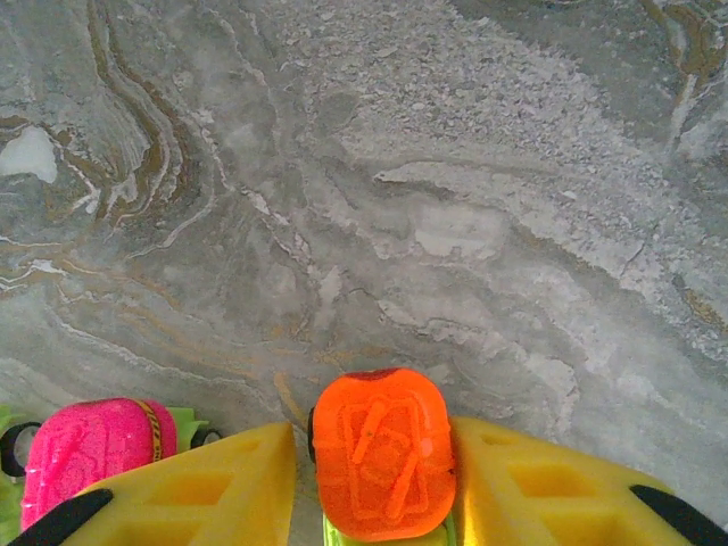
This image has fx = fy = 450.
So which is further, the spot at (x=623, y=208) or the pink-topped truck near (x=97, y=455)? Use a full sentence. -> Out of the spot at (x=623, y=208) and the pink-topped truck near (x=97, y=455), the one further from the camera is the spot at (x=623, y=208).
Is the orange-topped truck near (x=385, y=466) or is the spot at (x=55, y=389) the farther one from the camera? Use a full sentence. -> Of the orange-topped truck near (x=385, y=466) and the spot at (x=55, y=389), the more remote from the camera is the spot at (x=55, y=389).
Give me the depth of the spot at (x=65, y=367). Use meters. Use a full sentence. -> The spot at (x=65, y=367) appears at a camera distance of 0.123 m.
What depth does the camera see the spot at (x=443, y=106) at in meters? Use a full sentence. -> Relative to the camera, the spot at (x=443, y=106) sits at a depth of 0.126 m.
I need the actual distance from the orange-topped truck near (x=385, y=466) to the spot at (x=623, y=208), not the on-screen one. Use meters. Use a full sentence. -> The real-world distance between the orange-topped truck near (x=385, y=466) and the spot at (x=623, y=208) is approximately 0.090 m.
